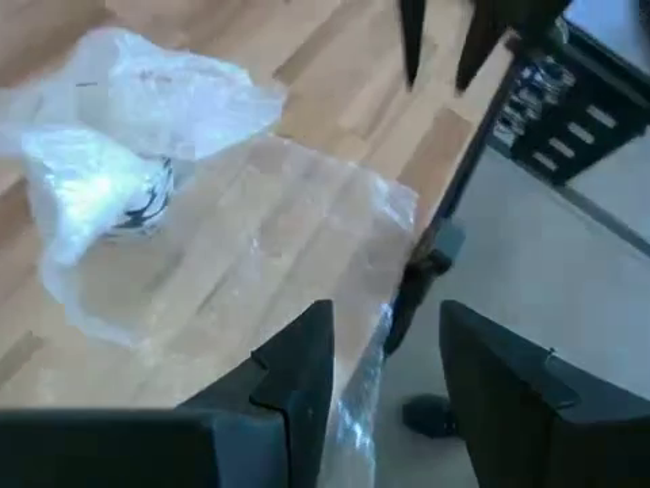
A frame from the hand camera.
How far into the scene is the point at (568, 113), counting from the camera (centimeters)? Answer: 66.4 cm
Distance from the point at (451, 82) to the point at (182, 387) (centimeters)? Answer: 46.4 cm
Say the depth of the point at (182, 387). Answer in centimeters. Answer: 34.0 cm
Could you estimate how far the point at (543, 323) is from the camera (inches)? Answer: 53.3 in
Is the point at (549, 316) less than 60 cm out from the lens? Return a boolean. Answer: false
